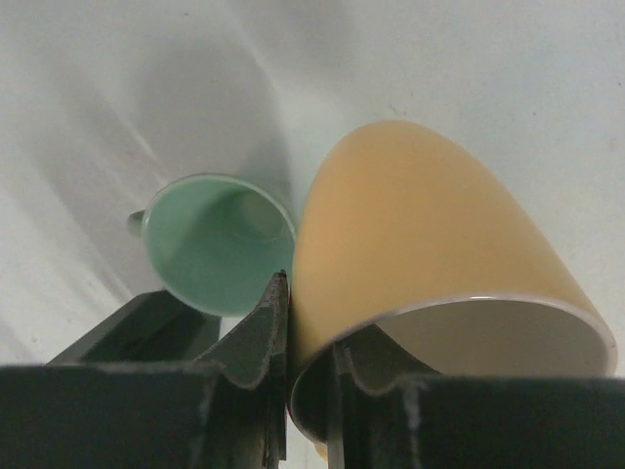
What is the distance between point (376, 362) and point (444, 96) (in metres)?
0.197

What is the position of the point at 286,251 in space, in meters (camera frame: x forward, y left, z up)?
(0.280, 0.017, -0.011)

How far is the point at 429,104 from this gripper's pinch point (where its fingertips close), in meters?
0.143

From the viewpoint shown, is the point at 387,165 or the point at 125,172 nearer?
the point at 387,165

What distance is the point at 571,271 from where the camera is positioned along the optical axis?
0.837 feet

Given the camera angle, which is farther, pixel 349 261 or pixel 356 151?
pixel 356 151

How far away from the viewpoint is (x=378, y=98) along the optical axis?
0.797 feet

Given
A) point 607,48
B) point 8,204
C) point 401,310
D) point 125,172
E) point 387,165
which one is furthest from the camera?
point 8,204

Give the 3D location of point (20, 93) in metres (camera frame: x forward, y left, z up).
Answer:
(0.297, 0.207, 0.100)

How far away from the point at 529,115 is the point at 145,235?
0.225 m

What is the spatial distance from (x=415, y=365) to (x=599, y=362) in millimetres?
61

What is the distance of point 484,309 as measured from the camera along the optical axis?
0.449 ft

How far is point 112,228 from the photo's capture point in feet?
1.059

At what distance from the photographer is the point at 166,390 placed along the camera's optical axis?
1.29 inches

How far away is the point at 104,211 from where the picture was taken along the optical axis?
319mm

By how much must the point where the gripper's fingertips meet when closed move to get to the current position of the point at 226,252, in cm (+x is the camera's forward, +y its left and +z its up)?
(12.9, 5.6, 0.5)

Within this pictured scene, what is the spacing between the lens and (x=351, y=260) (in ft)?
0.321

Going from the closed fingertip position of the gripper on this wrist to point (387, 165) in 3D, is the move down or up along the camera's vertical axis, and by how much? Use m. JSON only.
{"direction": "up", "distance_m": 0.037}

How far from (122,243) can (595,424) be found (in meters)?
0.340

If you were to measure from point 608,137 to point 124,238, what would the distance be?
12.79 inches

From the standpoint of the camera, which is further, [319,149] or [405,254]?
[319,149]

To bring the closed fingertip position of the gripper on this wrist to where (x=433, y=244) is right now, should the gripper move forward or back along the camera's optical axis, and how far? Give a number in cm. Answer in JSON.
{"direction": "back", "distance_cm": 5.7}

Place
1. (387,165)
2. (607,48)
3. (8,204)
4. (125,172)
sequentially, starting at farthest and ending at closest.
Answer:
(8,204) → (125,172) → (607,48) → (387,165)

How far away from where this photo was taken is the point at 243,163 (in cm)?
27.8

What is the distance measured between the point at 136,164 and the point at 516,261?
27.3 cm

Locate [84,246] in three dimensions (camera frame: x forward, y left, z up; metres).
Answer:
(0.337, 0.183, -0.010)

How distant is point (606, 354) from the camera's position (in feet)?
0.333
